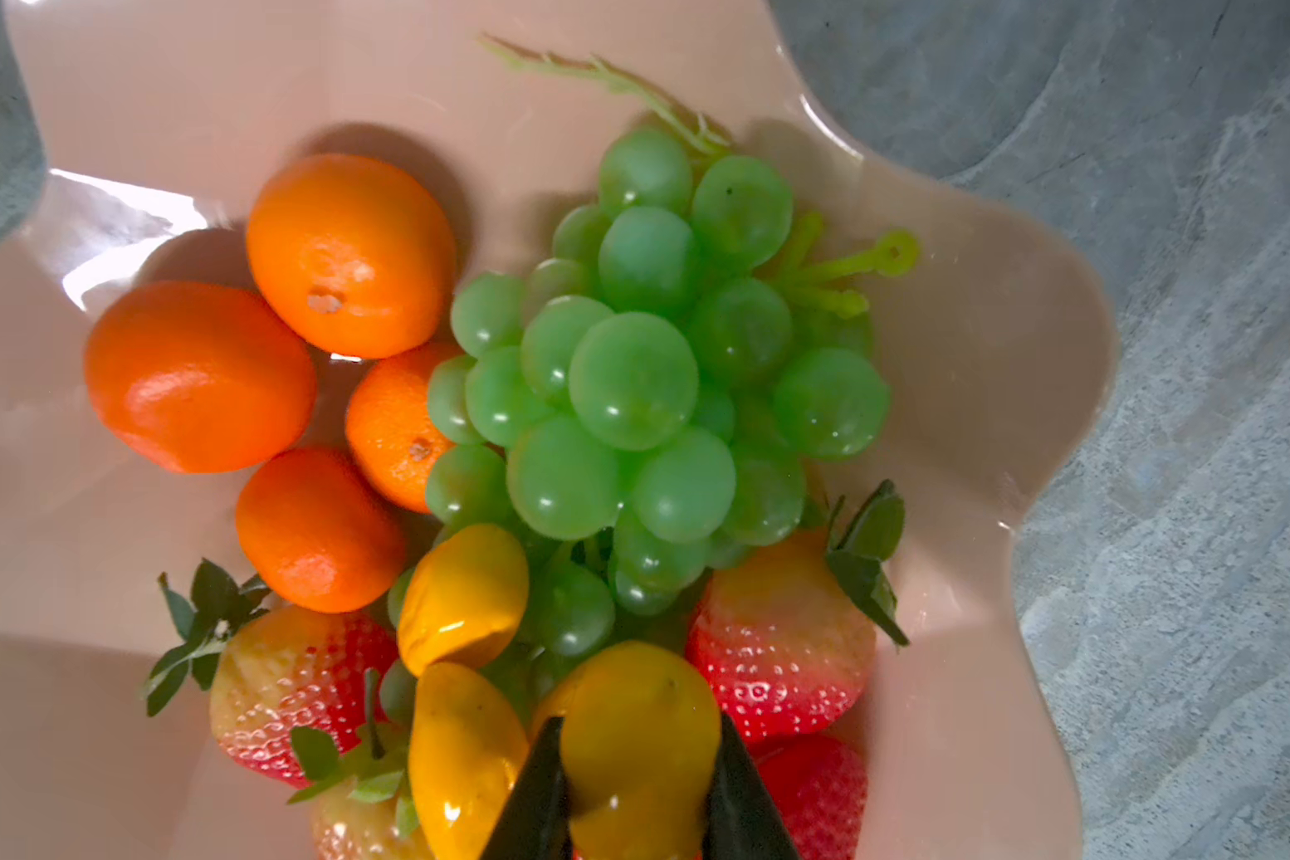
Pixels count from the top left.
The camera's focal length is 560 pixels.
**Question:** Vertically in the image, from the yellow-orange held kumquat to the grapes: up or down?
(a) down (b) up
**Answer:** (b) up

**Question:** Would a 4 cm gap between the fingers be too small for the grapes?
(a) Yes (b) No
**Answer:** (b) No

